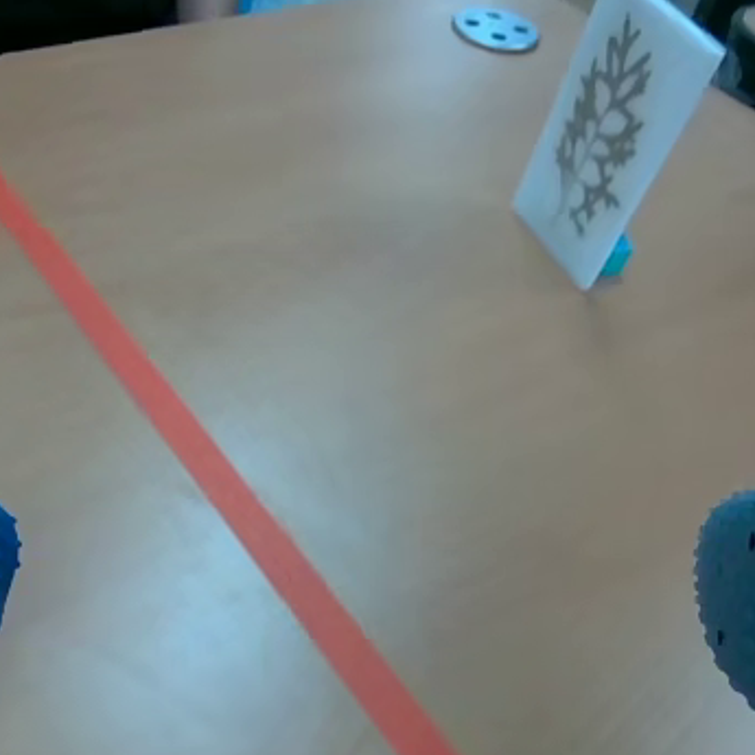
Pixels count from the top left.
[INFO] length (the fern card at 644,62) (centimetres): 13.7
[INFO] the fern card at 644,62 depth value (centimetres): 43.3
